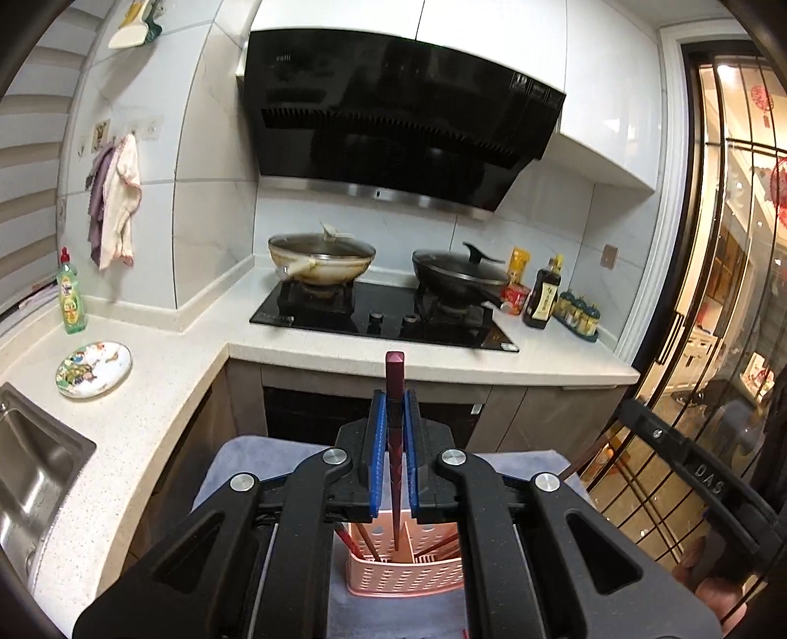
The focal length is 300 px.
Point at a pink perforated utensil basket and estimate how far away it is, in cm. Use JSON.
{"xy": [370, 577], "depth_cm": 22.6}
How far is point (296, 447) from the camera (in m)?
0.480
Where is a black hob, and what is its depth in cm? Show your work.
Position in the image: (340, 313)
Endpoints: (266, 298), (496, 323)
Size in the image = √((496 - 266)² + (323 - 298)²) = 231 px
Actual size ≈ 72.0 cm
Depth = focal length · actual size / size in the image = 300 · 72.0 / 231 = 93.5 cm
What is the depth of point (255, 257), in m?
1.116
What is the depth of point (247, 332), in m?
0.673
